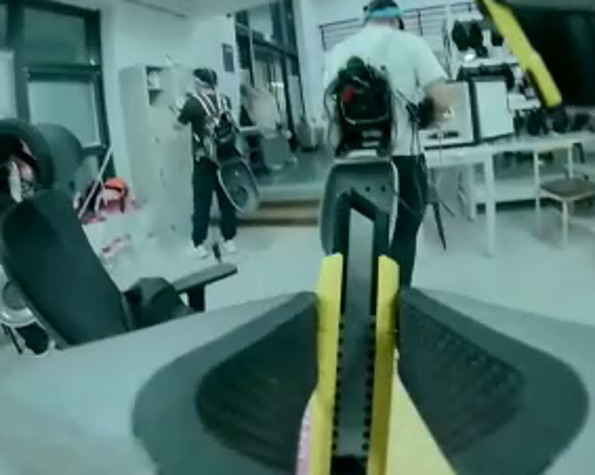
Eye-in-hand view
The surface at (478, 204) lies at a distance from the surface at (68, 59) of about 4.37 m.
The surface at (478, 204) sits 2.80 m from the camera.
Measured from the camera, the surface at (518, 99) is 2.11 m away.
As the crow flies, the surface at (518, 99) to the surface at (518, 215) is 1.04 m.
